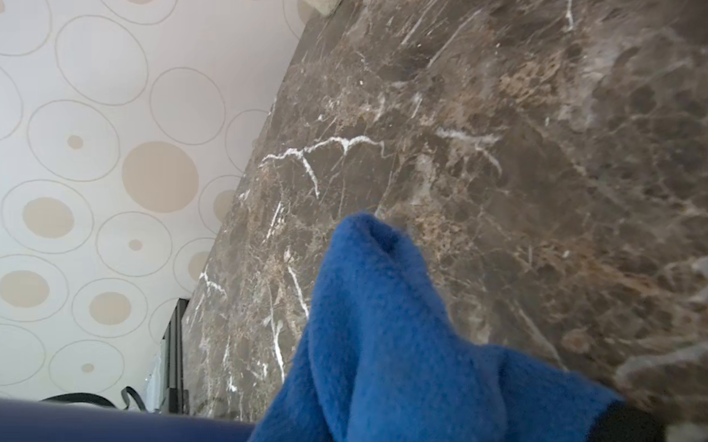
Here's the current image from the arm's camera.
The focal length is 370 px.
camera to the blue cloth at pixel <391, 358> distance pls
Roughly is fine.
I'd estimate 0.07 meters.
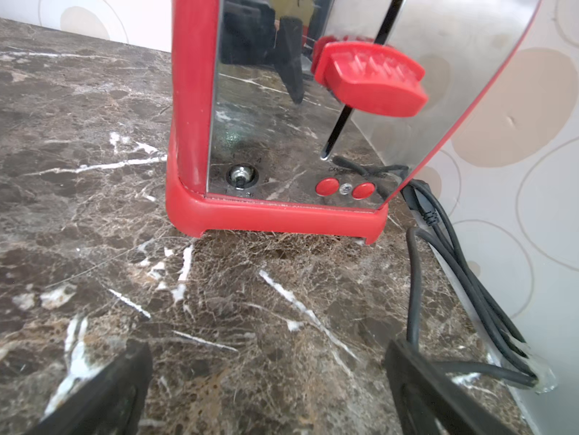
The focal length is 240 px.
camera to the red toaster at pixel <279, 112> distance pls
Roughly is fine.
I'd estimate 0.12 meters.
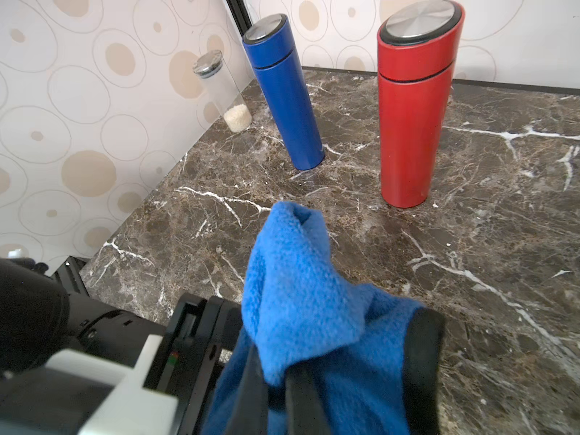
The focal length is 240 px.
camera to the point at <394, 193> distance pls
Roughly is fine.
I'd estimate 0.35 meters.
